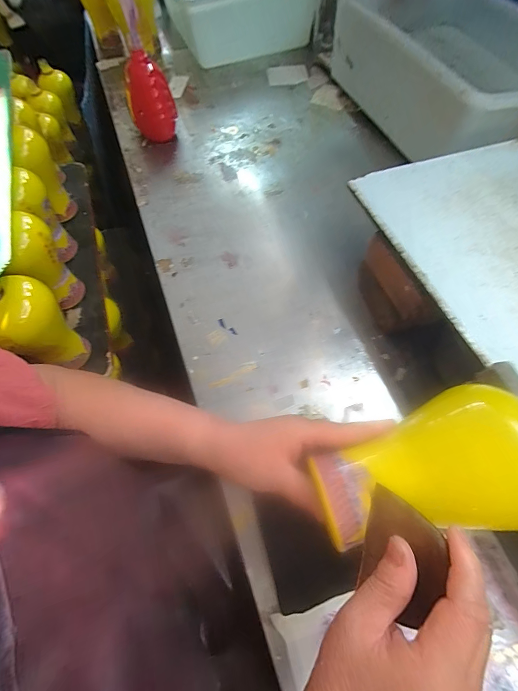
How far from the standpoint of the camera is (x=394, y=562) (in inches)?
8.12

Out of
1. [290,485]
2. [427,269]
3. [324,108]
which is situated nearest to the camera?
[290,485]

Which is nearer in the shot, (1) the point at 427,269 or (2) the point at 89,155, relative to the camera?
(1) the point at 427,269

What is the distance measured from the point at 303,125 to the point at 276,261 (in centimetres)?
42.3

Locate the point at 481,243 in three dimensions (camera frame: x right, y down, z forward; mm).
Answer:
(271, -124, 401)

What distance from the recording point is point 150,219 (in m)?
0.620

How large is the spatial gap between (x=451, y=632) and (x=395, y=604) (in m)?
0.030

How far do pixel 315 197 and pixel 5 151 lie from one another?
514 millimetres

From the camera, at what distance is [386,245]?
0.426 meters

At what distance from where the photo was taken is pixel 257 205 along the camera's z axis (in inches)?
25.19

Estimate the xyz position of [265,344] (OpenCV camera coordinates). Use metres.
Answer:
(0.009, -0.002, 0.485)

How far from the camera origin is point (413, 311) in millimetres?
404

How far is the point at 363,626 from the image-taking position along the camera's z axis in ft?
0.638

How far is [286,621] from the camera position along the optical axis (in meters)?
0.336

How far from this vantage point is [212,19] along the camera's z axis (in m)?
0.752

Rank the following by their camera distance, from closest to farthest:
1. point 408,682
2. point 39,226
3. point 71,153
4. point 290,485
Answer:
point 408,682 < point 290,485 < point 39,226 < point 71,153

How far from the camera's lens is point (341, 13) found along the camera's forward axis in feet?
2.252

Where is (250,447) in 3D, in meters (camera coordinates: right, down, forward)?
(-0.007, 0.086, 0.278)

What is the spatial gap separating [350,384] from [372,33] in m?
0.721

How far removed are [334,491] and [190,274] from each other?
1.403 feet

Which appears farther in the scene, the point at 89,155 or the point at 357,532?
the point at 89,155

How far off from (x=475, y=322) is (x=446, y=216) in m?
0.163

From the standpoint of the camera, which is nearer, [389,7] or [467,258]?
[467,258]
